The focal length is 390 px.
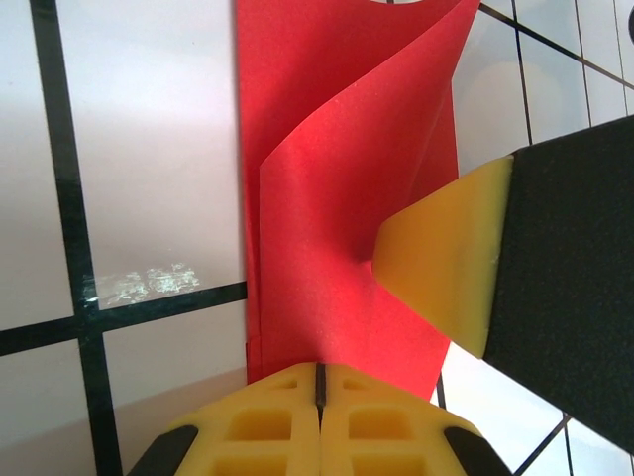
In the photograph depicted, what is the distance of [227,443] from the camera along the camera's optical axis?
0.193 feet

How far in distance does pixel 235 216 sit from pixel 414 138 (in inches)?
2.82

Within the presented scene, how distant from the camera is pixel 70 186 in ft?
0.227

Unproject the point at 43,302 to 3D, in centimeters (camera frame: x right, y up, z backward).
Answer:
(-4.6, -1.1, -6.5)

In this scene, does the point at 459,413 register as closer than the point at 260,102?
No

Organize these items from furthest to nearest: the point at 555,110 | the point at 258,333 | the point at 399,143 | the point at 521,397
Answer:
the point at 555,110 > the point at 521,397 > the point at 399,143 > the point at 258,333

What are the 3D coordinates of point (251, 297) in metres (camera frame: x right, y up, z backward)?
(-0.015, -0.013, -0.089)

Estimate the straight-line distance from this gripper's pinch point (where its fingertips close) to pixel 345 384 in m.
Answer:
0.015

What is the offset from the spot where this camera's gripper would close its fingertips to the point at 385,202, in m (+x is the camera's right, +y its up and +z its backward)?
(0.019, 0.045, -0.022)

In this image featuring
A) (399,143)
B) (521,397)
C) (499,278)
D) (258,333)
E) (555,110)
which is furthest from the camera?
(555,110)

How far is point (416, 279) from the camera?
3.23 inches

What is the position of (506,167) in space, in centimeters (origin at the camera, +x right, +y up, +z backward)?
(3.3, 1.3, -6.7)

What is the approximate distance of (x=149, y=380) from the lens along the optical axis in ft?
0.246

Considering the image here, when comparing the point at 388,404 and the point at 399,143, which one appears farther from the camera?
the point at 399,143

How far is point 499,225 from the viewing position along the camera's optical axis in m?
0.067

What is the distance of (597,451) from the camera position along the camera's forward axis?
0.732 ft

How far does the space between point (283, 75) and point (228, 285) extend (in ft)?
0.176

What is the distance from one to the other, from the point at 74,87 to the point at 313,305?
66 millimetres

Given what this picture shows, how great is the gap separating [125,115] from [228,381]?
59mm

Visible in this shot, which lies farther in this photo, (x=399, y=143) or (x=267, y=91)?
(x=399, y=143)

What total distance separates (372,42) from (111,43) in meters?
0.077

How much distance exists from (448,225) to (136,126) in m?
0.064

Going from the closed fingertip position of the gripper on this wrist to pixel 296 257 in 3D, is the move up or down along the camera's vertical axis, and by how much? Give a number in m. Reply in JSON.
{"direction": "up", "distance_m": 0.030}

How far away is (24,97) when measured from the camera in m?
0.066

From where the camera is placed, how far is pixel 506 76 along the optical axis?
0.600 ft

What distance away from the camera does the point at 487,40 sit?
17.3 cm

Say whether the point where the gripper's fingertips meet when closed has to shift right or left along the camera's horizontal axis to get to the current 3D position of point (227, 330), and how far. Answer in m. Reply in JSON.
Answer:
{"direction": "left", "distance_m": 0.021}
